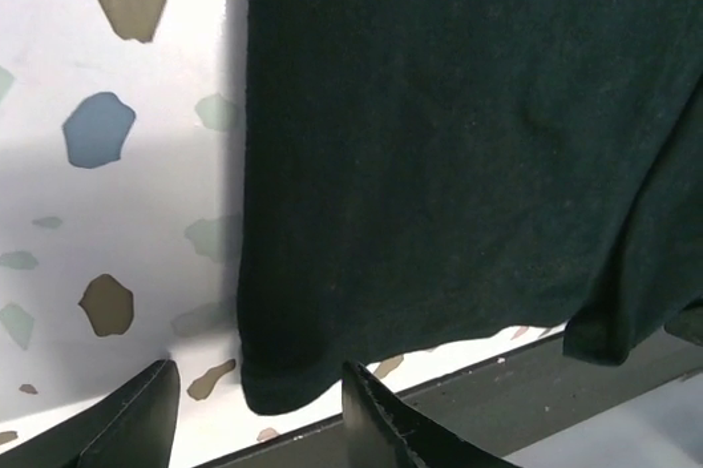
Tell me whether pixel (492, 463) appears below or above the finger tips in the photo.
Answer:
below
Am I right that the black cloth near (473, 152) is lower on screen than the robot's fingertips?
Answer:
no
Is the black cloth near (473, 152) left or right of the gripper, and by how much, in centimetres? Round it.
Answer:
6 centimetres to the right
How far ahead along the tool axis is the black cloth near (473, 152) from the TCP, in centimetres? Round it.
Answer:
4 centimetres
